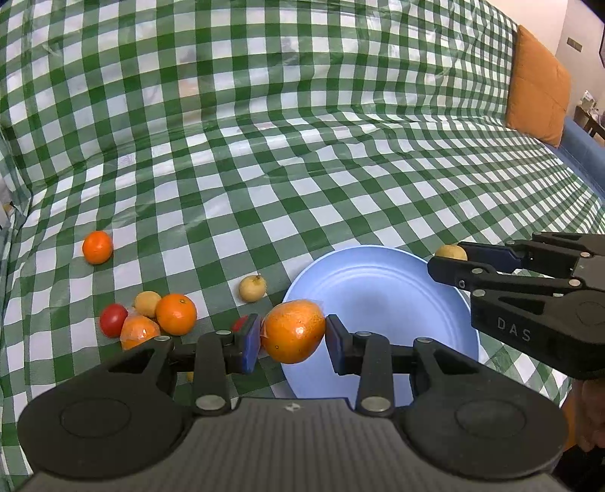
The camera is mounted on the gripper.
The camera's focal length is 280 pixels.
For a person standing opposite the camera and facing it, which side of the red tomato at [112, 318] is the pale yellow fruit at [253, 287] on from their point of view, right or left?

left

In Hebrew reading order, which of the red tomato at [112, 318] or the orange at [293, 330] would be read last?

the red tomato

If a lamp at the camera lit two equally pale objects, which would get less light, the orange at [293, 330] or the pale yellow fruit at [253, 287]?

the pale yellow fruit

